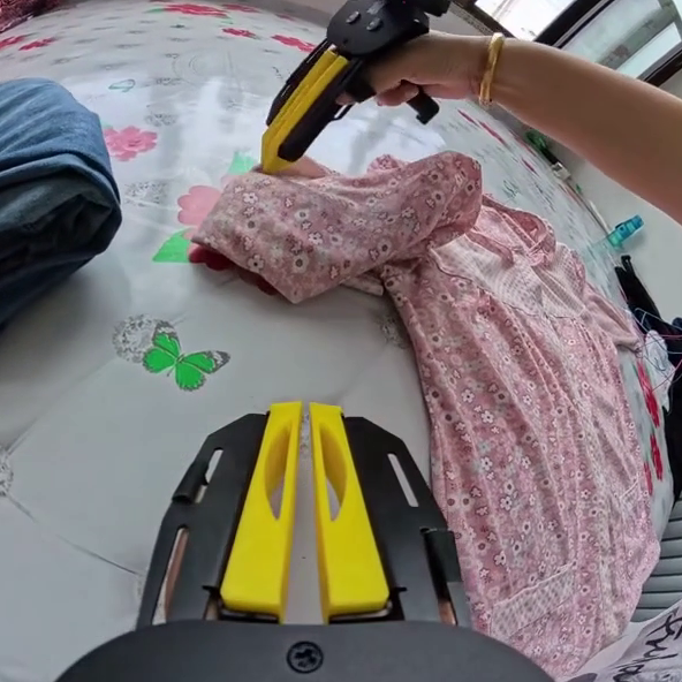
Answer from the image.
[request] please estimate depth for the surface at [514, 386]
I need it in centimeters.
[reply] 29.1 centimetres.
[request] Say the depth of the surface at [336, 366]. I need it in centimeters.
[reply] 21.5 centimetres.
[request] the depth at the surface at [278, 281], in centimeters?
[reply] 21.3 centimetres.
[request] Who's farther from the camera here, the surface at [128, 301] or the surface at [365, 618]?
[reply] The surface at [128, 301].
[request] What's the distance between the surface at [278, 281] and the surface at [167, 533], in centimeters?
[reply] 17.4 centimetres.
